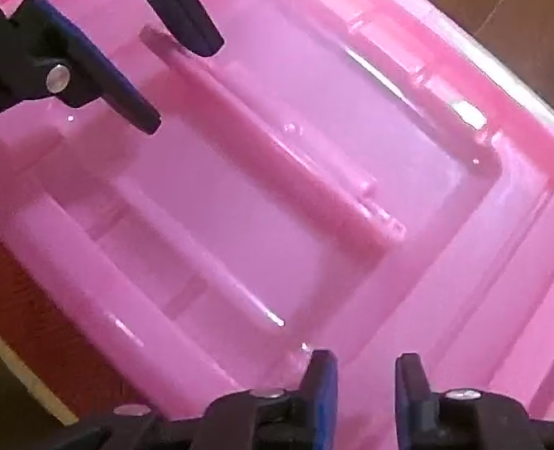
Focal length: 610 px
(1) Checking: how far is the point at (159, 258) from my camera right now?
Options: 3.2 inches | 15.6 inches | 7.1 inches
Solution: 7.1 inches
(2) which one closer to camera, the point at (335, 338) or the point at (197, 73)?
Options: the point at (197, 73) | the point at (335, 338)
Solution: the point at (335, 338)
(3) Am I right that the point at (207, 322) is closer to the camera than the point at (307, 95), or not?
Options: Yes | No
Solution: Yes
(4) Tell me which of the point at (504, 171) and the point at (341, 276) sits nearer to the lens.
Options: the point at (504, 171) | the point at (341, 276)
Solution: the point at (341, 276)
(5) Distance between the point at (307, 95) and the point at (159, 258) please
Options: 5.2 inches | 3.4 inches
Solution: 3.4 inches
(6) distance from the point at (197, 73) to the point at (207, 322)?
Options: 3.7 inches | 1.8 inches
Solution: 3.7 inches
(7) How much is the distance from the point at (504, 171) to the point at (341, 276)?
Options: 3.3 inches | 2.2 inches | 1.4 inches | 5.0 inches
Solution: 3.3 inches
